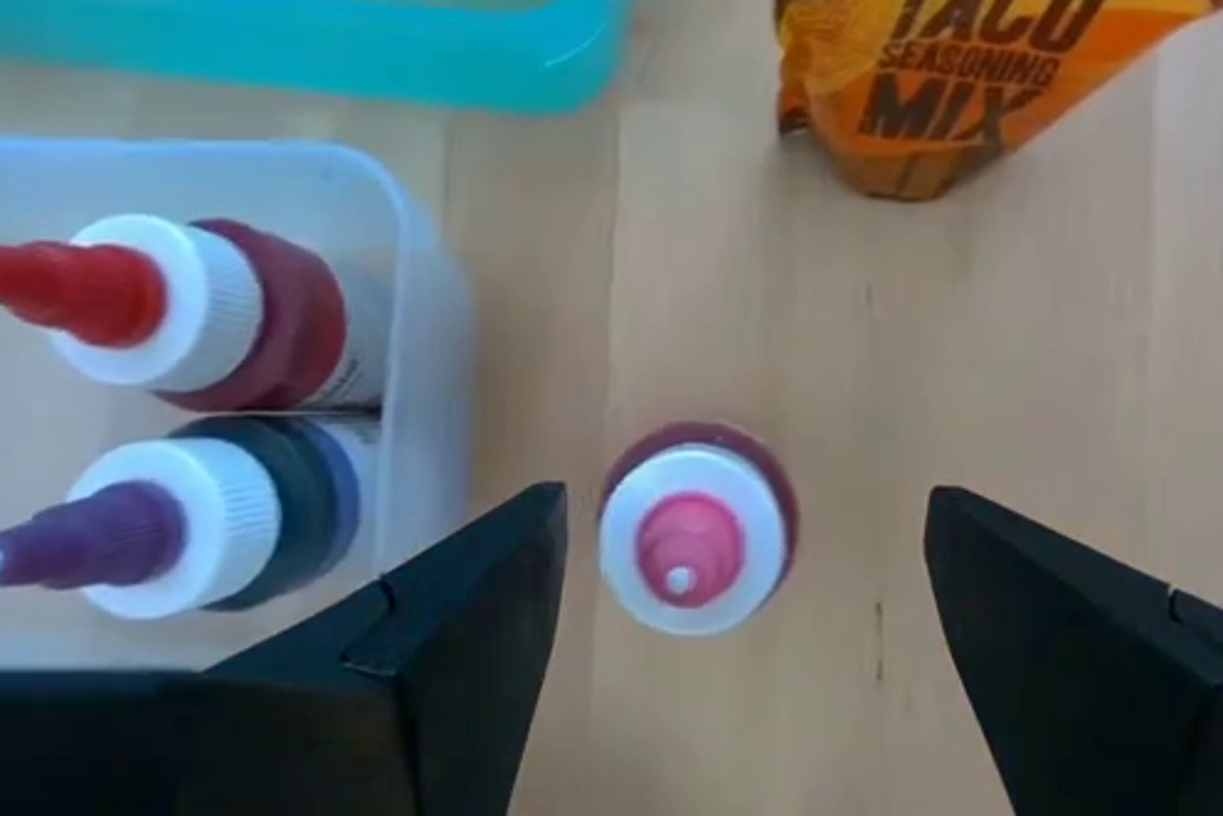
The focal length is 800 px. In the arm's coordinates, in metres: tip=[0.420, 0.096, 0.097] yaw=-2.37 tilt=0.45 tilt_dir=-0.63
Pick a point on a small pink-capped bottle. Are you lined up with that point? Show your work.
Small pink-capped bottle: at (696, 528)
Where the gripper would land: (744, 517)
Gap right in the image ≈ -0.006 m
Gap up in the image ≈ -0.001 m
Image right, in the arm's axes = (cos(yaw), sin(yaw)) = (cos(-2.37), sin(-2.37)) = (-0.717, -0.697)
Image up, in the arm's axes = (-sin(yaw), cos(yaw)) = (0.697, -0.717)
Move = gap right × image right + gap up × image up = -0.006 × (-0.717, -0.697) + (-0.001) × (0.697, -0.717) = (0.004, 0.005) m
Target = tip + move = (0.420, 0.096) + (0.004, 0.005) = (0.424, 0.101) m
Distance to move = √(0.004² + 0.005²) = 0.006 m
Lined up (within 0.02 m)? 0.006 < 0.02, so yes
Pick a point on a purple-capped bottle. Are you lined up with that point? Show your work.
Purple-capped bottle: at (156, 523)
Where the gripper would land: (744, 517)
Gap right in the image ≈ -0.085 m
Gap up in the image ≈ -0.001 m
Image right, in the arm's axes = (cos(yaw), sin(yaw)) = (cos(-2.37), sin(-2.37)) = (-0.717, -0.697)
Image up, in the arm's axes = (-sin(yaw), cos(yaw)) = (0.697, -0.717)
Move = gap right × image right + gap up × image up = -0.085 × (-0.717, -0.697) + (-0.001) × (0.697, -0.717) = (0.060, 0.060) m
Target = tip + move = (0.420, 0.096) + (0.060, 0.060) = (0.480, 0.156) m
Distance to move = √(0.060² + 0.060²) = 0.085 m
Lined up (within 0.02 m)? 0.085 ≥ 0.02, so no
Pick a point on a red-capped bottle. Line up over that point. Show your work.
Red-capped bottle: at (146, 299)
Where the gripper would land: (744, 517)
Gap right in the image ≈ -0.088 m
Gap up in the image ≈ 0.033 m
Image right, in the arm's axes = (cos(yaw), sin(yaw)) = (cos(-2.37), sin(-2.37)) = (-0.717, -0.697)
Image up, in the arm's axes = (-sin(yaw), cos(yaw)) = (0.697, -0.717)
Move = gap right × image right + gap up × image up = -0.088 × (-0.717, -0.697) + 0.033 × (0.697, -0.717) = (0.086, 0.038) m
Target = tip + move = (0.420, 0.096) + (0.086, 0.038) = (0.506, 0.134) m
Distance to move = √(0.086² + 0.038²) = 0.094 m
Lined up already (within 0.02 m)? 0.094 ≥ 0.02, so no
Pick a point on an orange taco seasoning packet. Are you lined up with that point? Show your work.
Orange taco seasoning packet: at (987, 40)
Where the gripper would land: (744, 517)
Gap right in the image ≈ 0.044 m
Gap up in the image ≈ 0.081 m
Image right, in the arm's axes = (cos(yaw), sin(yaw)) = (cos(-2.37), sin(-2.37)) = (-0.717, -0.697)
Image up, in the arm's axes = (-sin(yaw), cos(yaw)) = (0.697, -0.717)
Move = gap right × image right + gap up × image up = 0.044 × (-0.717, -0.697) + 0.081 × (0.697, -0.717) = (0.025, -0.089) m
Target = tip + move = (0.420, 0.096) + (0.025, -0.089) = (0.445, 0.007) m
Distance to move = √(0.025² + (-0.089)²) = 0.092 m
Lined up (within 0.02 m)? 0.092 ≥ 0.02, so no
